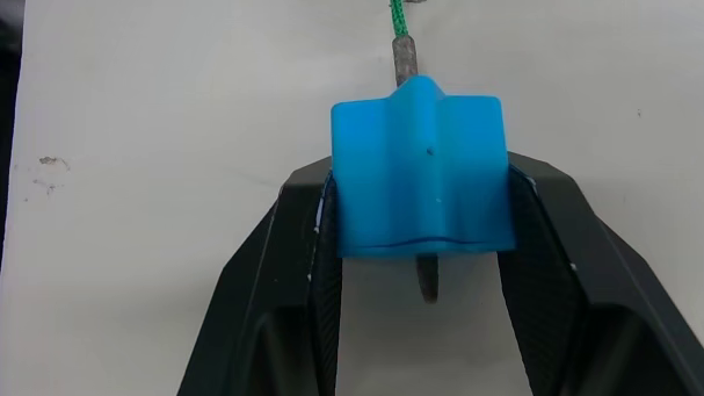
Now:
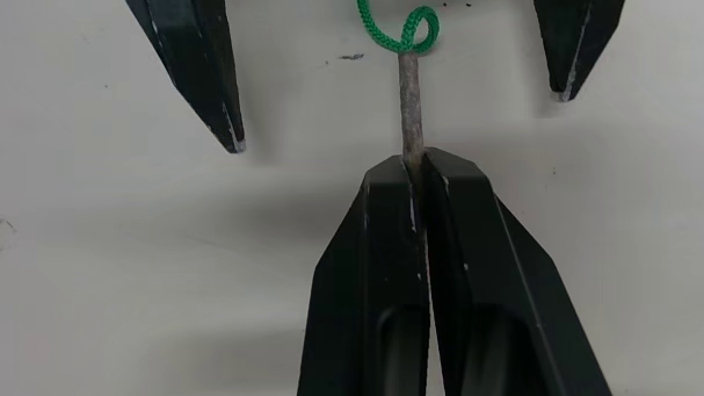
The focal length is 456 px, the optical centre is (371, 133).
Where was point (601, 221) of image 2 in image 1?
[690, 164]
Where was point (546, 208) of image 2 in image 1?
[628, 150]
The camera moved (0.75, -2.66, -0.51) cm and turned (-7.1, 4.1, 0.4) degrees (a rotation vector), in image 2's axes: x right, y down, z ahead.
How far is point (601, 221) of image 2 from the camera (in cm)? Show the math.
Same point in image 1: (690, 164)
Lens distortion: small
Corrected for the turn = (690, 164) rotated by (7.1, -4.1, -0.4) degrees = (644, 105)
Shift in y = 105 - 221 = -116 px
Pixels from centre = 105 - 133 = -28 px
Depth = (focal length * move down - pixels from centre * move ahead) / shift = (456 * (-2.66) - (-28) * (-0.51)) / (-116) = (-1212.96 - 14.28) / (-116) = -1227.24 / (-116) = 10.6 cm
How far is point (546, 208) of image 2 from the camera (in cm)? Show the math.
Same point in image 1: (628, 150)
Lens distortion: small
Corrected for the turn = (628, 150) rotated by (7.1, -4.1, -0.4) degrees = (587, 92)
Shift in y = 92 - 208 = -116 px
Pixels from centre = 92 - 133 = -41 px
Depth = (focal length * move down - pixels from centre * move ahead) / shift = (456 * (-2.66) - (-41) * (-0.51)) / (-116) = (-1212.96 - 20.91) / (-116) = -1233.87 / (-116) = 10.6 cm
